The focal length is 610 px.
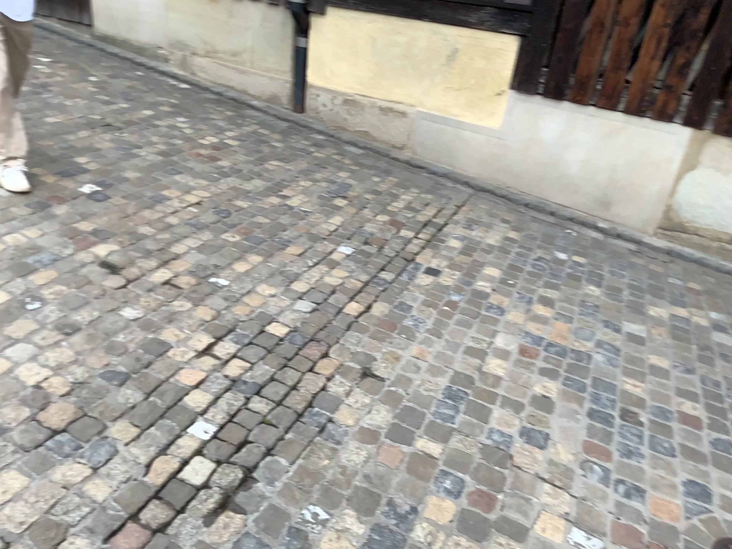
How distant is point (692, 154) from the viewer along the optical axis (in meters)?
3.69

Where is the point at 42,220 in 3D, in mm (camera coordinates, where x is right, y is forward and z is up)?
(-1445, 2764, 249)

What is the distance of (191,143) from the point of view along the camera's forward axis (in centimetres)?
407

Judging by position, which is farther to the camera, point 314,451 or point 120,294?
point 120,294

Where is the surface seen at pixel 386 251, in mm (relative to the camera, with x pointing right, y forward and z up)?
(136, 3170, 122)

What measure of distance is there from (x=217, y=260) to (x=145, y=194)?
2.47 feet

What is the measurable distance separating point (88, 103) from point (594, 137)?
11.7ft

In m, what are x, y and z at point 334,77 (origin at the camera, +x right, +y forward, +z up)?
(-0.20, 4.72, 1.54)

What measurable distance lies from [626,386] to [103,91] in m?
4.30

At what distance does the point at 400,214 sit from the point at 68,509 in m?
2.52

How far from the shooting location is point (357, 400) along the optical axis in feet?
6.93

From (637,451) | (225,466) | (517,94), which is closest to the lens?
(225,466)

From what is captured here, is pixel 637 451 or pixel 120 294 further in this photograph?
pixel 120 294

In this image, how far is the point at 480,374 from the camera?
236cm

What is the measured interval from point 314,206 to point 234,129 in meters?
1.41

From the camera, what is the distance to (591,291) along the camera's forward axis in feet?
10.4

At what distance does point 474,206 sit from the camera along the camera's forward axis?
158 inches

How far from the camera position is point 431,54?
14.0ft

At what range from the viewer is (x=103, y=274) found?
2475 mm

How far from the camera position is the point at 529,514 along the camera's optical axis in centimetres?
176

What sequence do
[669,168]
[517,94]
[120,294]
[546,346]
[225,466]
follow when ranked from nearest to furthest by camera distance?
[225,466]
[120,294]
[546,346]
[669,168]
[517,94]

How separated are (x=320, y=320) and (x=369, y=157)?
7.56ft

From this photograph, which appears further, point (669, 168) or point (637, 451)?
point (669, 168)
